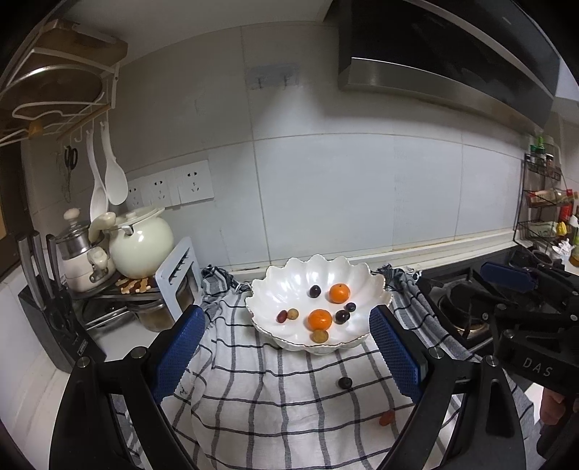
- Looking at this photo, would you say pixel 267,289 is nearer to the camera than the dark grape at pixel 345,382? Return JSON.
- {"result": false}
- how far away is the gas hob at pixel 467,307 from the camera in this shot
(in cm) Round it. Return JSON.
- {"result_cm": 32}
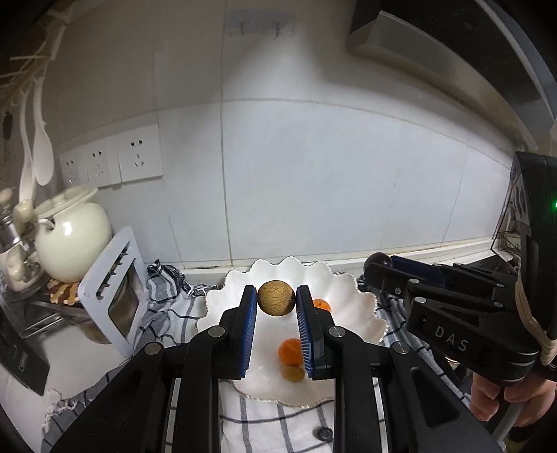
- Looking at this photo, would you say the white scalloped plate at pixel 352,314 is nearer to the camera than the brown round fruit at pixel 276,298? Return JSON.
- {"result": false}
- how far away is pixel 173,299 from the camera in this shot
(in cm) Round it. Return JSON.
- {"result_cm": 37}
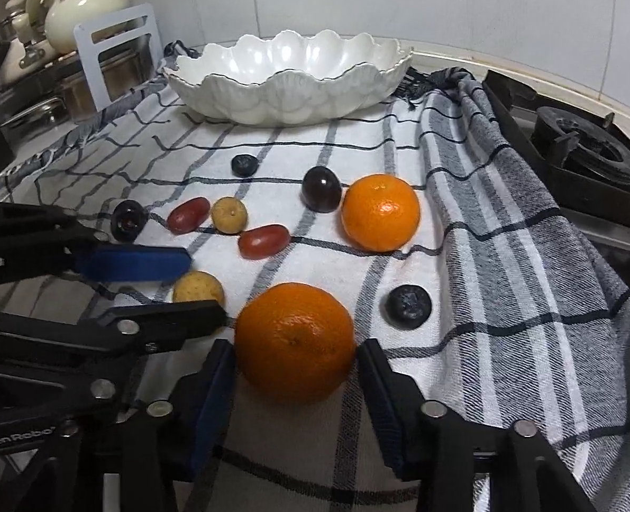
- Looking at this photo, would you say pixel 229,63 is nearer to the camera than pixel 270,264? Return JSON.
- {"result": false}
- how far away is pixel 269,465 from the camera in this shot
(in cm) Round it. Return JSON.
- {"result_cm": 11}
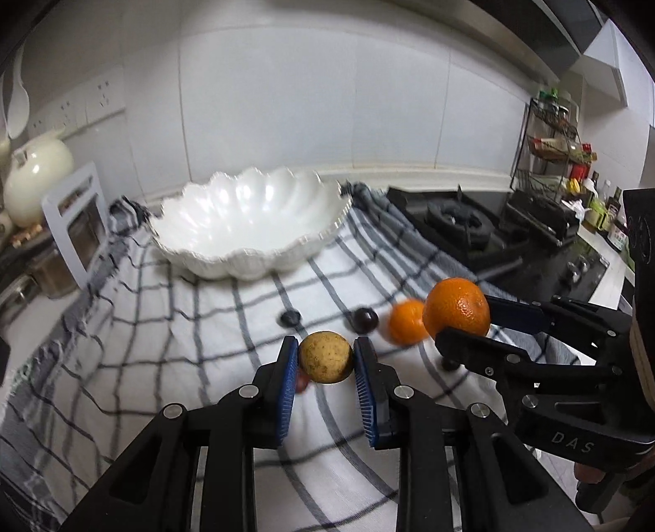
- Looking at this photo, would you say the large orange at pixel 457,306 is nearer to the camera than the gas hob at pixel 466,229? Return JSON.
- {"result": true}
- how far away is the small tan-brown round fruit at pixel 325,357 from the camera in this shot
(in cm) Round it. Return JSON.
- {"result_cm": 11}
